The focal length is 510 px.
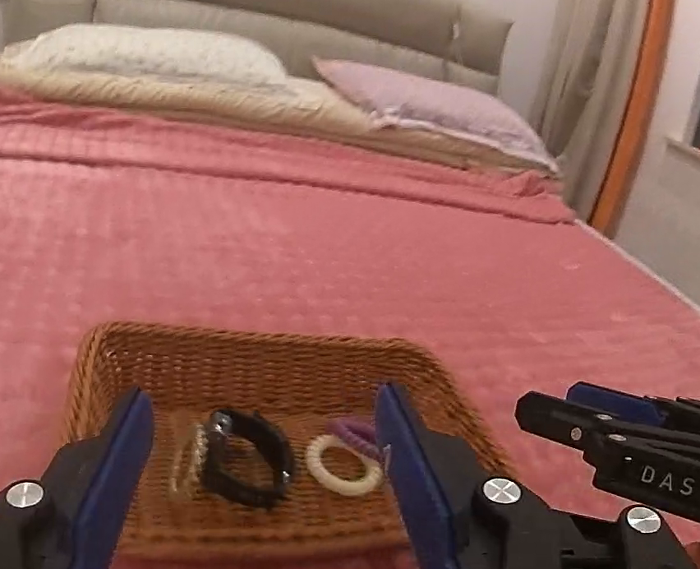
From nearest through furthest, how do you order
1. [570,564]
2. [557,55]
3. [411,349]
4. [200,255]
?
1. [570,564]
2. [411,349]
3. [200,255]
4. [557,55]

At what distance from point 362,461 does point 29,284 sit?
0.37 meters

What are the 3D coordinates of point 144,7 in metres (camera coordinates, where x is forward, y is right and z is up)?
(1.322, -0.617, 0.875)

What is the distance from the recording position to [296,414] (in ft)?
1.30

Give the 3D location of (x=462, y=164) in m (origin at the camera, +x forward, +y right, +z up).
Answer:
(1.397, 0.329, 0.338)

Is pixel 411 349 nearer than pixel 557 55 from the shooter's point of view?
Yes

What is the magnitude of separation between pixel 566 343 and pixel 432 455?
657 millimetres

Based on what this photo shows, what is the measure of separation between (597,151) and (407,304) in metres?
1.82

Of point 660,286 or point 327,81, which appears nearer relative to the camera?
point 660,286

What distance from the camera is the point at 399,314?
0.61 metres

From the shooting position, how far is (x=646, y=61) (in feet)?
5.68

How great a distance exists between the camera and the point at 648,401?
0.23 meters

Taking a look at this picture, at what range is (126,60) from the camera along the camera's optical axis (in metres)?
0.99

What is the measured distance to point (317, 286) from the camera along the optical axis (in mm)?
622

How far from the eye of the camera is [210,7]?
4.684 feet

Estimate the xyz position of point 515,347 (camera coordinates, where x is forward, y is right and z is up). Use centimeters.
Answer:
(62.4, 21.4, -8.0)

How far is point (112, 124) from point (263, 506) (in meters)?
0.90

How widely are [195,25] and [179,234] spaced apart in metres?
1.10

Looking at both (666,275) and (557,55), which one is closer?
(666,275)

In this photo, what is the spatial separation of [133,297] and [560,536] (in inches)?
19.12

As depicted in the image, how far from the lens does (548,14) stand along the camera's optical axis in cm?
212.6

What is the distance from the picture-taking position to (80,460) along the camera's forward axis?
0.264ft

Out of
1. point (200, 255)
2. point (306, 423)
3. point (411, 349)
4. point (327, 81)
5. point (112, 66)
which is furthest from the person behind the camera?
point (327, 81)
